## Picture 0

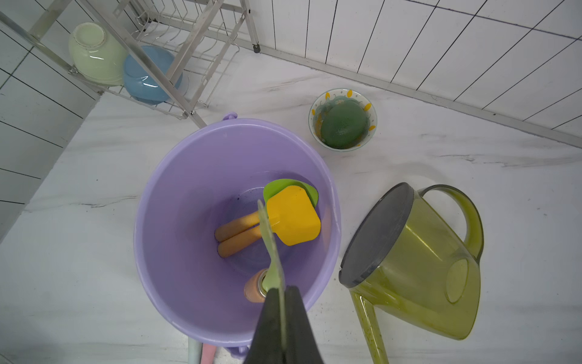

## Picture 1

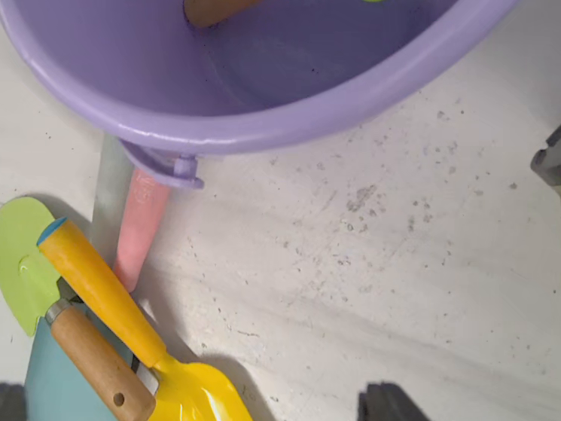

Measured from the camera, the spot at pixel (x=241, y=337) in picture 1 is 334 millimeters away.
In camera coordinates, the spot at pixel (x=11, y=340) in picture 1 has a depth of 372 millimeters.
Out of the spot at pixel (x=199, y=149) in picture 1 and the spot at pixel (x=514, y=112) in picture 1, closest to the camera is the spot at pixel (x=199, y=149) in picture 1.
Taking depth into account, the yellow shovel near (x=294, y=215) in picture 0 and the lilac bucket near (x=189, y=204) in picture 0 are 145 millimeters apart.
